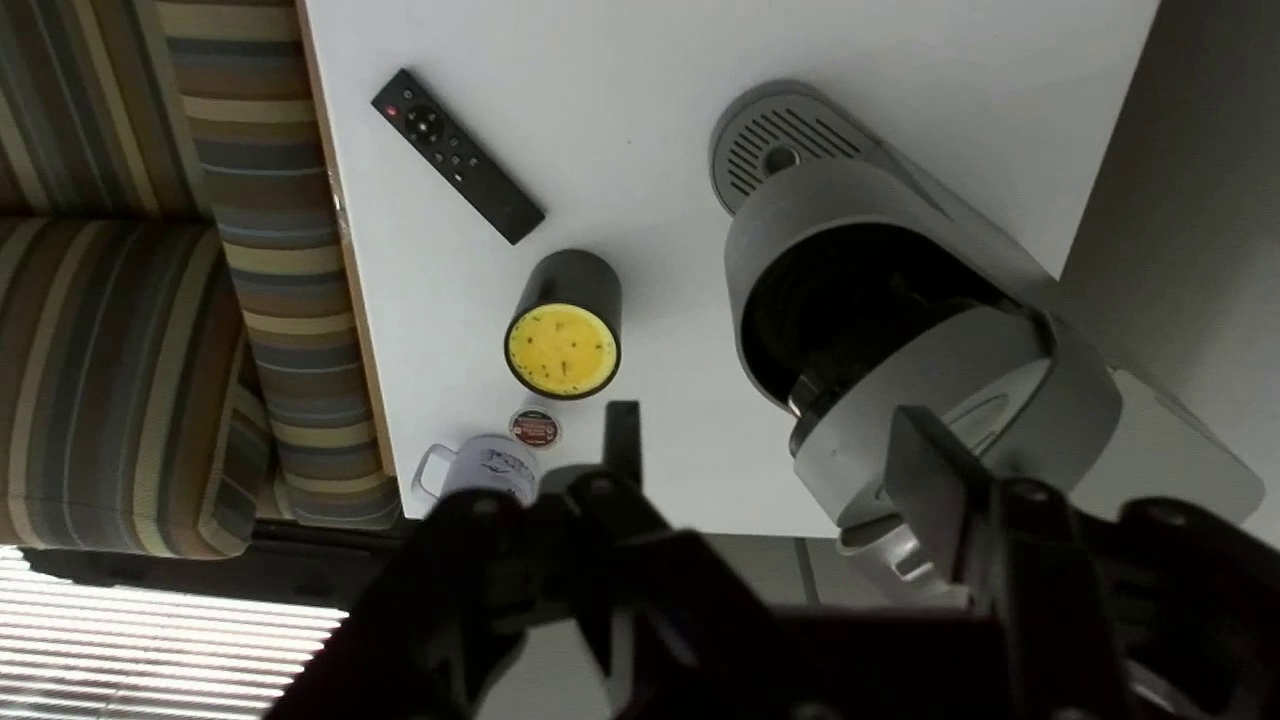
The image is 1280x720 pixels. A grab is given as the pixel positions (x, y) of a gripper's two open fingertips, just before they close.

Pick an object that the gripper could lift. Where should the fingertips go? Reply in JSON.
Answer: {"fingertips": [[504, 403], [574, 417]]}

